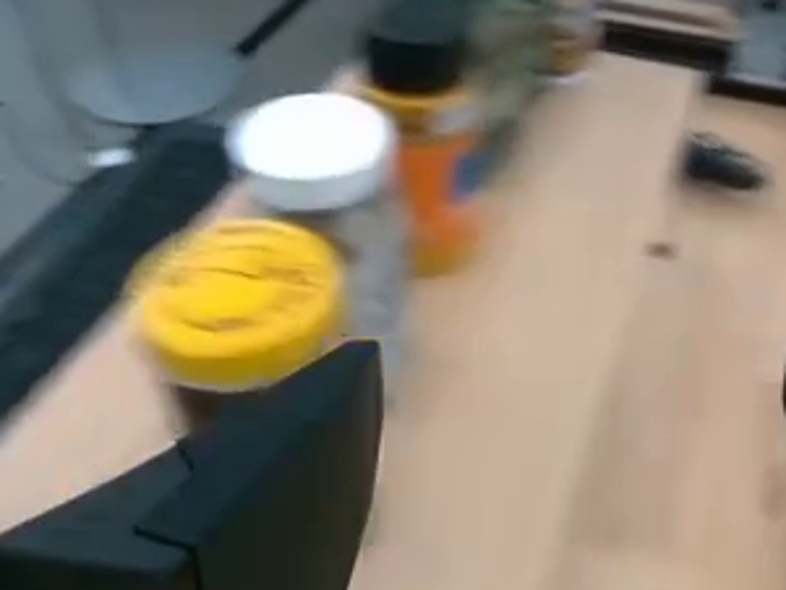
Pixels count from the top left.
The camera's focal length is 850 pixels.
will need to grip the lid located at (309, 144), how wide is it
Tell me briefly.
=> About 0.050m.
